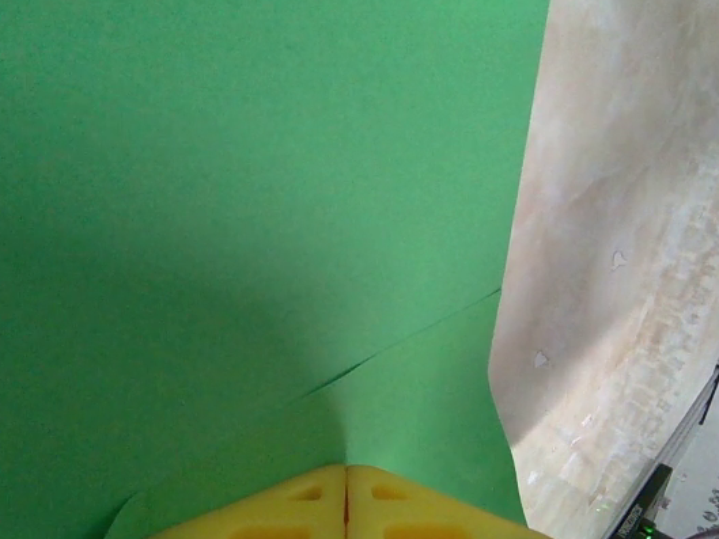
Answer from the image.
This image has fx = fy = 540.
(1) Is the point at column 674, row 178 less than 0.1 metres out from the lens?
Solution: No.
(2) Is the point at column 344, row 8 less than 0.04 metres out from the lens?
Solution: No.
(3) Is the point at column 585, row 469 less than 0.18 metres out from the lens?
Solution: No.
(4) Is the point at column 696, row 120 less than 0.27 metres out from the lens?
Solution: Yes.
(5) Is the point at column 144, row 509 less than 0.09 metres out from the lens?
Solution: Yes.
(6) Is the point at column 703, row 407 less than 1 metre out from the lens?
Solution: Yes.
